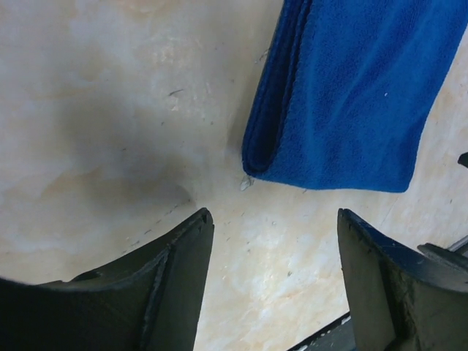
The lateral shift required before the jaws line up with the blue towel at 363,53 is 1.9 in to the right.
For the fingertips to be even with the blue towel at 363,53, the arm must advance 3.2 in.
